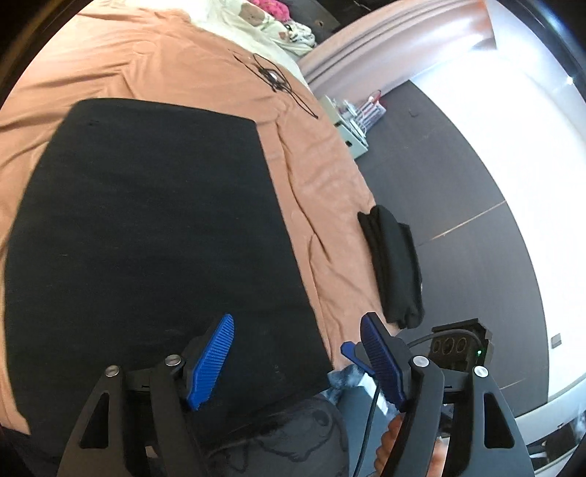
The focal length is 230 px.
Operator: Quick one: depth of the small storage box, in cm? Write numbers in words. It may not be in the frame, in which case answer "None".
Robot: one hundred forty-two centimetres
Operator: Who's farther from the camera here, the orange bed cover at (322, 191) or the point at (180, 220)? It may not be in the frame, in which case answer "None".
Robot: the orange bed cover at (322, 191)
